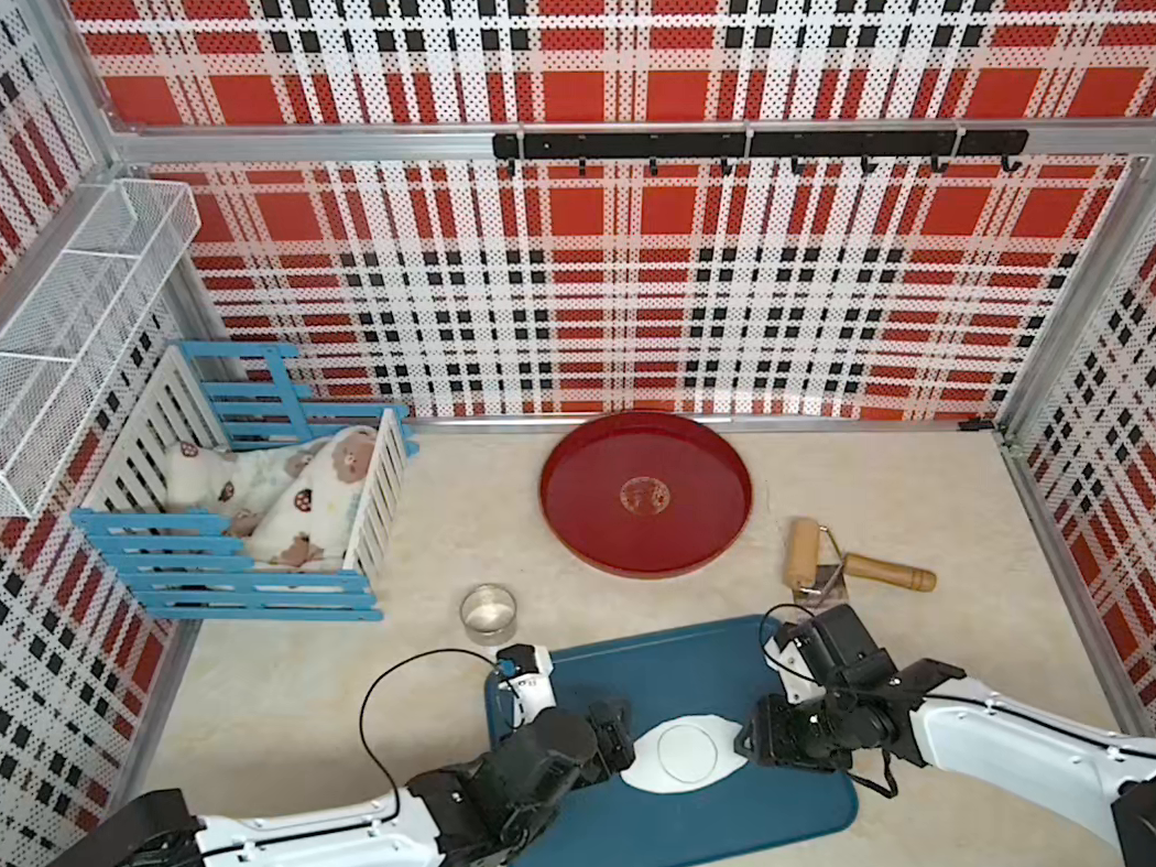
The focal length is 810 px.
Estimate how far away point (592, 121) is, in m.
0.91
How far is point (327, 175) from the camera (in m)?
0.97
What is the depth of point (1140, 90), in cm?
89.3
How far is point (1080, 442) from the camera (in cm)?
111.8
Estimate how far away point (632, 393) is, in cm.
127.4
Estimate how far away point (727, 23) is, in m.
0.84
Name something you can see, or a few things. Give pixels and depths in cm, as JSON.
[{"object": "wooden rolling pin", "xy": [815, 562], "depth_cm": 105.3}, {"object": "teal plastic tray", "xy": [495, 717], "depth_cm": 93.4}, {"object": "round red tray", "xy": [658, 495], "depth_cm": 114.3}, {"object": "baby doll in crib", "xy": [293, 504], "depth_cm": 105.8}, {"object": "blue white toy crib", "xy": [213, 490], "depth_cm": 105.4}]
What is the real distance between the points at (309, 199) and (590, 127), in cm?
36.1
